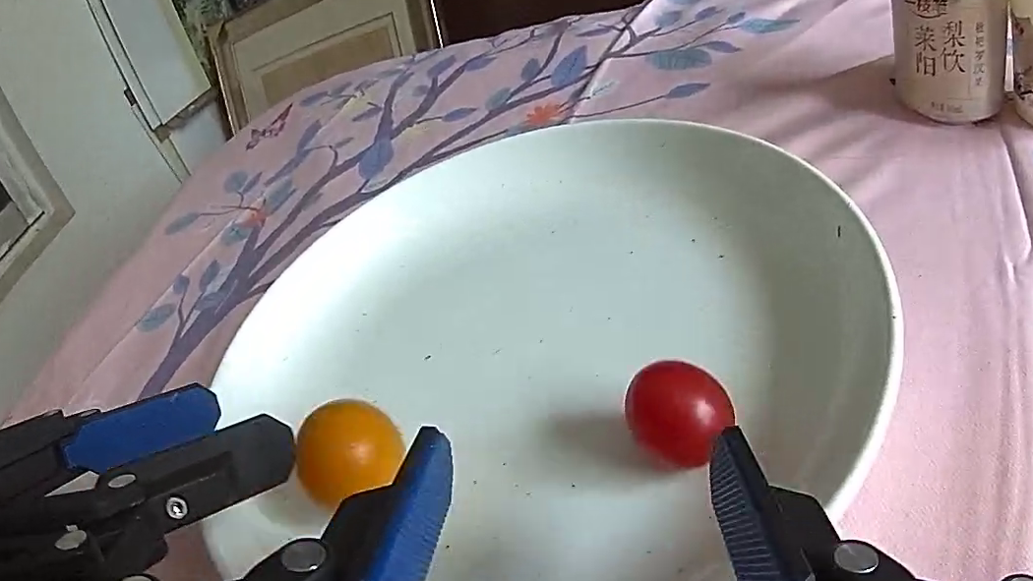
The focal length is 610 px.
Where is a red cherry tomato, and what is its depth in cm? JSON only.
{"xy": [679, 411], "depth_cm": 16.1}
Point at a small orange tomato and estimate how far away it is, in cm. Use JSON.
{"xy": [348, 449], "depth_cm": 16.5}
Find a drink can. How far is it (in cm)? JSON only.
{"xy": [945, 30], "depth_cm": 23.6}
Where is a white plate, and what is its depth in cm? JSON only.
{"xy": [560, 255], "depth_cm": 26.2}
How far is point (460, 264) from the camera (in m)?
0.28
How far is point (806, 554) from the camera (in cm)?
7.7
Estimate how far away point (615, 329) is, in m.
0.22
